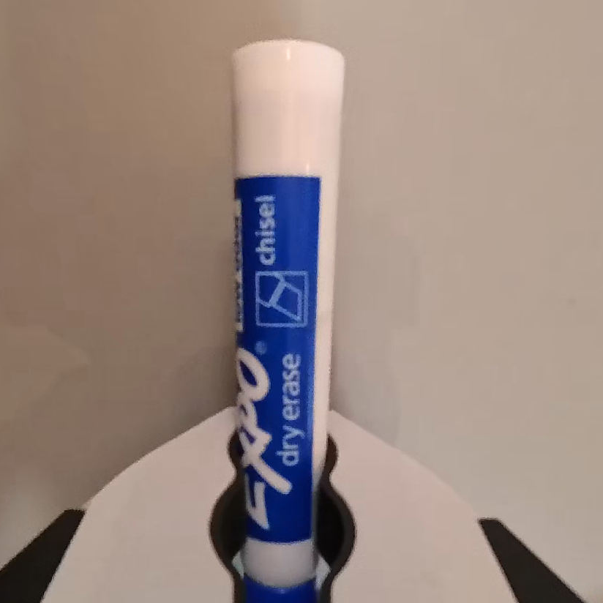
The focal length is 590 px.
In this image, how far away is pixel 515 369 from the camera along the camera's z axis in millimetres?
149

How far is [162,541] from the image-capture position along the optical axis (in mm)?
83

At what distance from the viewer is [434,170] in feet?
0.478

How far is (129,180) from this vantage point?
0.141 metres

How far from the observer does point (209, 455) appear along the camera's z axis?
0.106 meters
